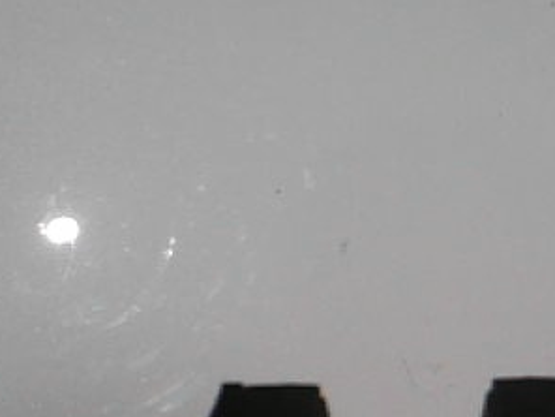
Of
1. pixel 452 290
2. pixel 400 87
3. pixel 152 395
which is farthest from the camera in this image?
pixel 400 87

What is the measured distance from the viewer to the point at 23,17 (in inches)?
17.15

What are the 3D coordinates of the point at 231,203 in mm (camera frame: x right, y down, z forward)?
(-19, -2, 383)

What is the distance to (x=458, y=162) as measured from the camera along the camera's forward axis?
0.400 metres

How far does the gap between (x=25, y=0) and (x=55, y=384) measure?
0.192 metres

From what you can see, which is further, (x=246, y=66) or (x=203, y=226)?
(x=246, y=66)

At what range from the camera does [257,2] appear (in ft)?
1.473

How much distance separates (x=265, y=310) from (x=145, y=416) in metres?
0.058

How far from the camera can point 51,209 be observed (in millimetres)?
378

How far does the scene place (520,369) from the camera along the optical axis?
0.346 m

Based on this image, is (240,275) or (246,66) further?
(246,66)

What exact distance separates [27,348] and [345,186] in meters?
0.139

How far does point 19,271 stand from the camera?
362mm

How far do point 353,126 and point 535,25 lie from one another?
0.386 feet

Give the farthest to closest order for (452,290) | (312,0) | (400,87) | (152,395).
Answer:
(312,0)
(400,87)
(452,290)
(152,395)

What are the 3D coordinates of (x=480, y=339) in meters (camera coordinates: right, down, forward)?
(0.079, 0.051, 0.352)

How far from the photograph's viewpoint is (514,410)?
0.103 m

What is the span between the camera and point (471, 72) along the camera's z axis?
43.0cm

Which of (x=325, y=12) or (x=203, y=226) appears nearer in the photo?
(x=203, y=226)

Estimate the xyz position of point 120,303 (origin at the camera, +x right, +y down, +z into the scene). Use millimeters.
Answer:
(-58, 35, 356)

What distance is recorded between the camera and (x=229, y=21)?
0.442 metres

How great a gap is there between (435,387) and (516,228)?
0.272ft
